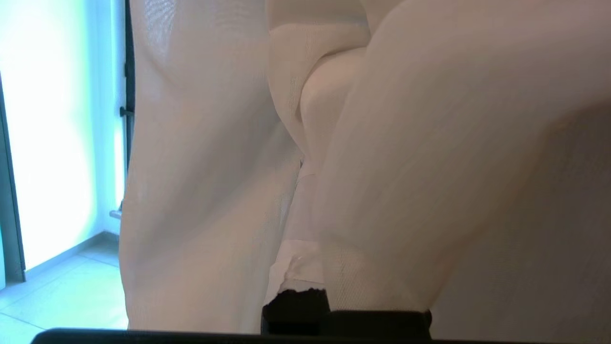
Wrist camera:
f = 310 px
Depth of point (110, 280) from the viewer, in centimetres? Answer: 205.4 cm
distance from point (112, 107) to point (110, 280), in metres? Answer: 1.210 m
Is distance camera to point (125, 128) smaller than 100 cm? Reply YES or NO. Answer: NO
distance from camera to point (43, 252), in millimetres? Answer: 2049 mm
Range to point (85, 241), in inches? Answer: 92.0 in
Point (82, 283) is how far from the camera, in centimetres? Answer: 199.5 cm
